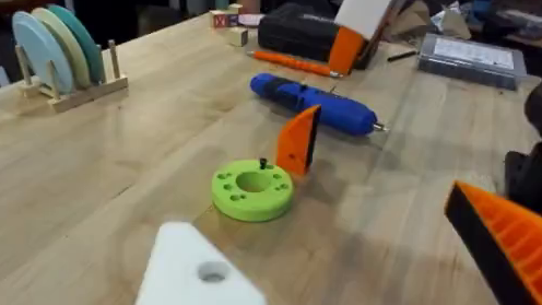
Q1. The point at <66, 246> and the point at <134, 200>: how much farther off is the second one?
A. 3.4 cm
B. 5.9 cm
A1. B.

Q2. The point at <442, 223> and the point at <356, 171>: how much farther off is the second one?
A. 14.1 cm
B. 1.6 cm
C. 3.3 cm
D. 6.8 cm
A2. D.

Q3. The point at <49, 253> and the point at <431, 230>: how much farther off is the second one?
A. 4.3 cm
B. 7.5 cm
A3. B.

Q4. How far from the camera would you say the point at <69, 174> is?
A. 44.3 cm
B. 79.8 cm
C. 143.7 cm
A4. A.

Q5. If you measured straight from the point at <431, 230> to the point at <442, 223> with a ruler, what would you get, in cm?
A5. 1.8 cm

